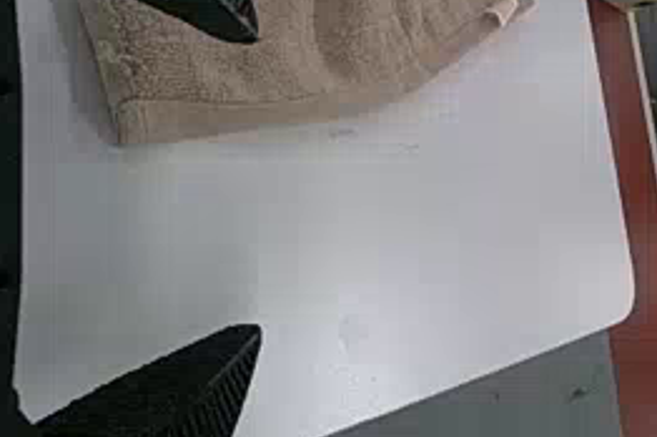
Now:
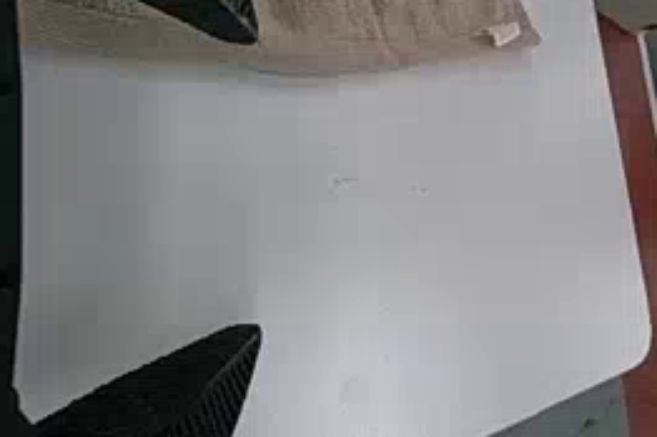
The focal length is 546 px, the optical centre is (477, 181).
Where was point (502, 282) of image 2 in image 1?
[493, 241]
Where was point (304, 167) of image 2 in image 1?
[306, 126]
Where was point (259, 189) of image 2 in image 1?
[264, 146]
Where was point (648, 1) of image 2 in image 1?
out of view
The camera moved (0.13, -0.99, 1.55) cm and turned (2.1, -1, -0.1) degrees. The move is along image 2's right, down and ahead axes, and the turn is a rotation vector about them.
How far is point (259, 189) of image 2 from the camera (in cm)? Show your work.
Match in image 1: (264, 146)
Lens distortion: small
Without the rotation = (264, 146) rotated by (-2.1, 1, 0.1) degrees = (275, 166)
Shift in y = 166 - 189 = -23 px
Pixels from centre = 166 - 181 = -15 px
Depth = (focal length * move down - pixels from centre * move ahead) / shift = (546 * (-0.99) - (-15) * 1.55) / (-23) = (-540.54 - (-23.25)) / (-23) = -517.29 / (-23) = 22.5 cm
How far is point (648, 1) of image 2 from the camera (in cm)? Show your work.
Match in image 1: out of view, so can't triangulate
Depth: about 259.9 cm
